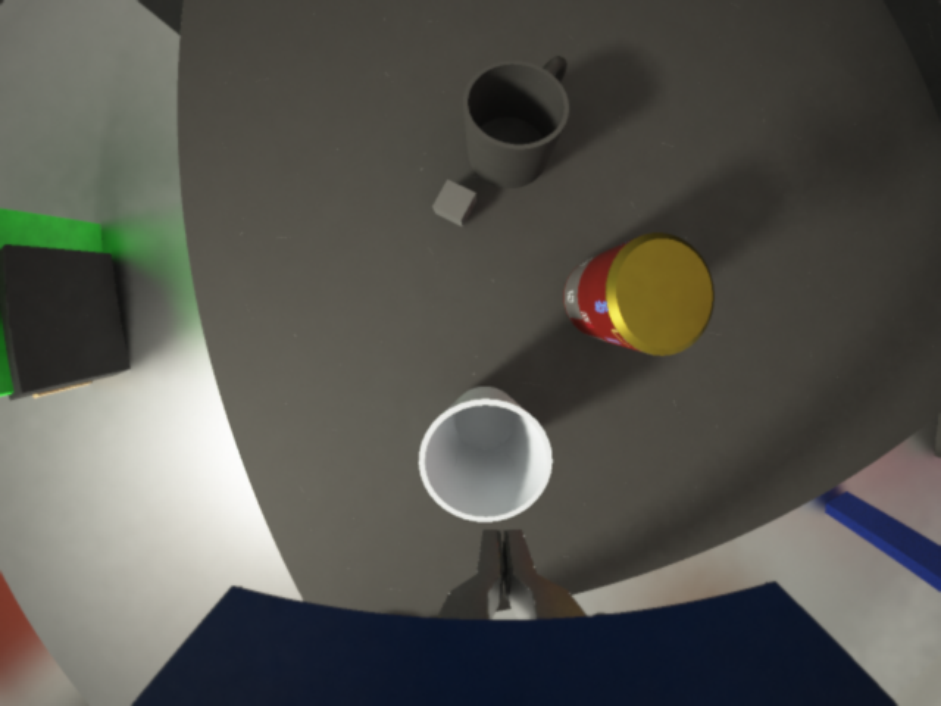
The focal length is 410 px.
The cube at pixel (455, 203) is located 0.239 meters from the end effector's fingertips.
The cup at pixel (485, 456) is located 0.191 meters from the end effector's fingertips.
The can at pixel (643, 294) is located 0.141 meters from the end effector's fingertips.
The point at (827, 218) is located 0.449 meters from the end effector's fingertips.
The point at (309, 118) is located 0.361 meters from the end effector's fingertips.
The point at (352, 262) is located 0.260 meters from the end effector's fingertips.
